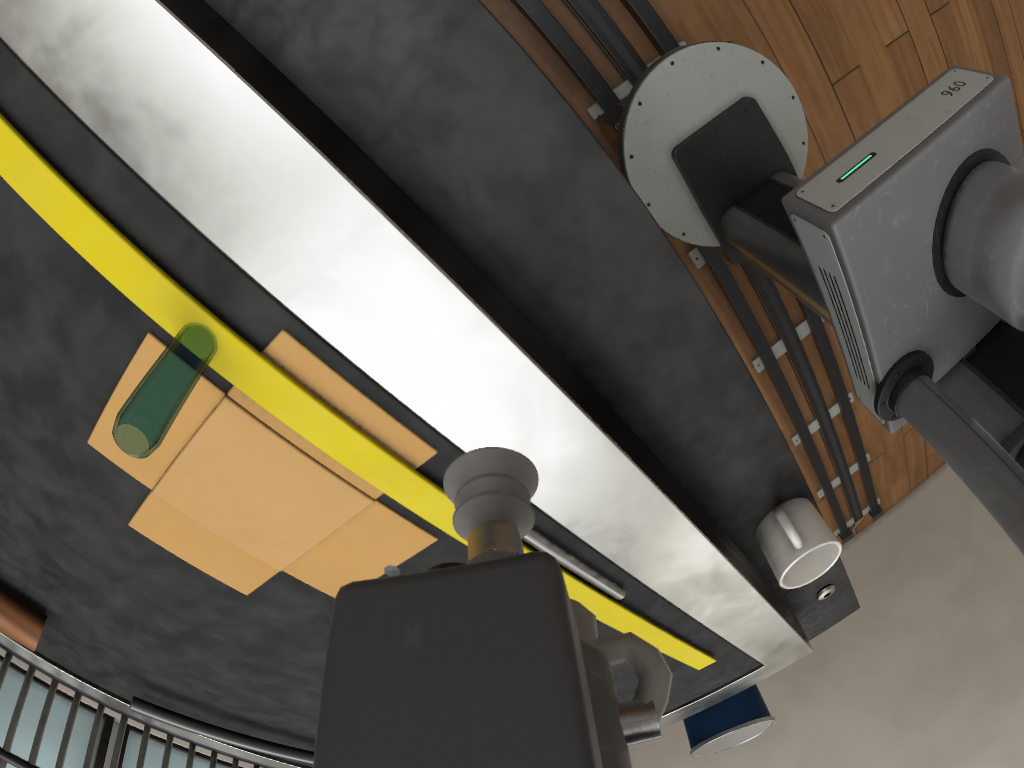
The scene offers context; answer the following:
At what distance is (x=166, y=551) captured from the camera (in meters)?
0.37

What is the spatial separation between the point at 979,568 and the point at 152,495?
3014 millimetres

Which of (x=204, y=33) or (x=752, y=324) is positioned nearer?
(x=204, y=33)

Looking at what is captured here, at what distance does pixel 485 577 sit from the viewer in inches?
2.43

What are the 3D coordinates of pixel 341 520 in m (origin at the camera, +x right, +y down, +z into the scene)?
(-0.127, 0.102, 0.363)

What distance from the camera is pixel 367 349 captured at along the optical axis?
0.962ft

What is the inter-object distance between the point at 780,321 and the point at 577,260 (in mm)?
1306

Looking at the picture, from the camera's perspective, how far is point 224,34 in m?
0.21

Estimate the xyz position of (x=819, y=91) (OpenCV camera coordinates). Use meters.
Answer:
(0.820, -0.780, 1.054)

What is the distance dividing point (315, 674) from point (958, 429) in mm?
736

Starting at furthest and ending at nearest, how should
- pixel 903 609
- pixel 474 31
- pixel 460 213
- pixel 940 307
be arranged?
pixel 903 609
pixel 940 307
pixel 460 213
pixel 474 31

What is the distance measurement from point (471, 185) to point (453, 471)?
0.820ft

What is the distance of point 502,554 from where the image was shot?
105 millimetres

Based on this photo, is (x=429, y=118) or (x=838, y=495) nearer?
(x=429, y=118)

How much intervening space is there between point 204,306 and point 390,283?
0.372 feet

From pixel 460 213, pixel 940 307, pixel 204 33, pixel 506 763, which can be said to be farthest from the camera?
pixel 940 307

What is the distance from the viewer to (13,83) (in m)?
0.16

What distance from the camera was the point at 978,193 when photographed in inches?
11.82

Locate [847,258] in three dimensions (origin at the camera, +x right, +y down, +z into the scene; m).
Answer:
(0.278, -0.104, 0.357)

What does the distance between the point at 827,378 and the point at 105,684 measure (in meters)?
2.13

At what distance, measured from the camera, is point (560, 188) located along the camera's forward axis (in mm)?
333

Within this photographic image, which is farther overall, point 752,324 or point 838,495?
point 838,495

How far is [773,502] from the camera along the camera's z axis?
1.854 ft
